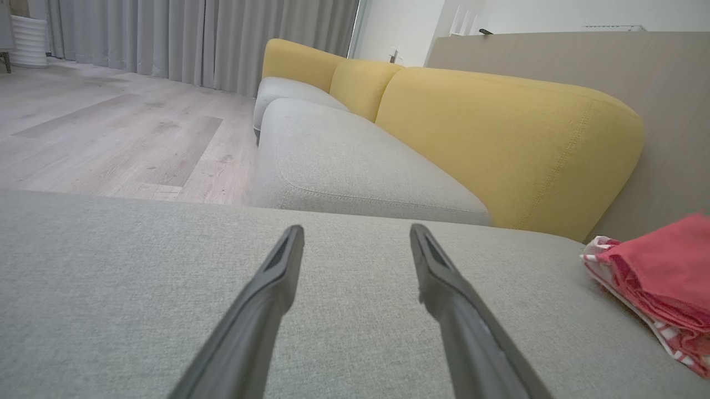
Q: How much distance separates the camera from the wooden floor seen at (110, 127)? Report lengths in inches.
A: Roughly 52.2 inches from the viewpoint.
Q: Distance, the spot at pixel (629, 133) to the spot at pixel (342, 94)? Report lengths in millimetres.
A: Just about 1857 millimetres.
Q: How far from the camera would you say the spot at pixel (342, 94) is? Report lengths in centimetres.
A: Depth: 213.9 centimetres.
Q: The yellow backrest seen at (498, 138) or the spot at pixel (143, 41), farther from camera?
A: The spot at pixel (143, 41) is the more distant one.
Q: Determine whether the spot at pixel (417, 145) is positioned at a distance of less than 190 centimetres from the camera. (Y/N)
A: Y.
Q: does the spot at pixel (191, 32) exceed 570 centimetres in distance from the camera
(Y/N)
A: N.
